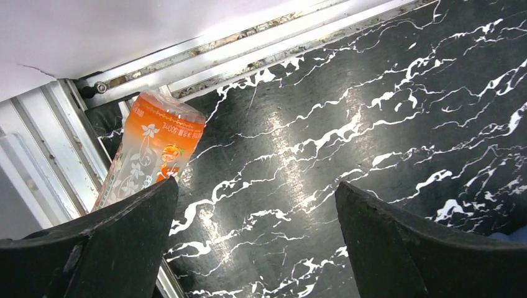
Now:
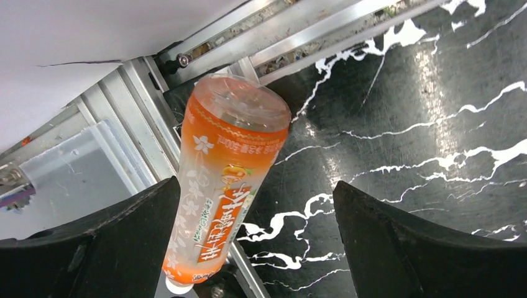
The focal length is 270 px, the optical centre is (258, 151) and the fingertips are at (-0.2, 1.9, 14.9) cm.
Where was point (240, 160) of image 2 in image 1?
[176, 142]
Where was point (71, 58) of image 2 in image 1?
[36, 63]
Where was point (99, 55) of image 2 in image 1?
[52, 66]
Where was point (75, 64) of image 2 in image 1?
[34, 69]
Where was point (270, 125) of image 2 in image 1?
[196, 119]
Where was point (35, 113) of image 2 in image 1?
out of view
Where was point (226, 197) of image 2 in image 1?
[162, 175]
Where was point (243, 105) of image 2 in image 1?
[177, 107]
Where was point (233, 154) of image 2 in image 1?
[172, 136]
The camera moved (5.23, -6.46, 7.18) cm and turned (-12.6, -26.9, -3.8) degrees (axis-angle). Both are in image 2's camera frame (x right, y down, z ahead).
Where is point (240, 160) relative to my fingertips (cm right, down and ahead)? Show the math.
Same point in image 1: (176, 142)
Lens distortion: small
With the camera's turn undone = (176, 142) rotated by (12.6, 26.9, 3.8) degrees = (308, 80)
Disparity in y = 80 - 160 = -80 px
Pixels from centre = 80 - 151 = -71 px
Depth = (focal length · move down - pixels from centre · move ahead) / disparity = (270 · (-6.46) - (-71) · 7.18) / (-80) = (-1744.2 - (-509.78)) / (-80) = -1234.42 / (-80) = 15.4 cm
Right of the camera = (x - centre x) · depth / focal length = (240 - 258) · 15.4 / 270 = -1.0 cm
Down from the camera = (y - centre y) · depth / focal length = (160 - 151) · 15.4 / 270 = 0.5 cm
Offset = (right, down, depth) - fingertips = (-1.0, 0.5, 15.4) - (-0.2, 1.9, 14.9) = (-0.8, -1.4, 0.5) cm
Between the fingers? maybe
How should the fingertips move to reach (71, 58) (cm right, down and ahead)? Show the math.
Same point in image 1: (36, 63)
Lens distortion: small
With the camera's turn undone = (36, 63) rotated by (12.6, 26.9, 3.8) degrees = (195, 10)
Disparity in x = 195 - 71 = 124 px
Pixels from centre = 195 - 258 = -63 px
Depth = (focal length · move right - pixels from centre · move ahead) / disparity = (270 · 5.23 - (-63) · 7.18) / 124 = (1412.1 - (-452.34)) / 124 = 1864.44 / 124 = 15.0 cm
Right of the camera ≈ -10.6 cm
Down from the camera ≈ -5.3 cm
Offset = (right, down, depth) - fingertips = (-10.6, -5.3, 15.0) - (-0.2, 1.9, 14.9) = (-10.4, -7.2, 0.1) cm
Between the fingers? no
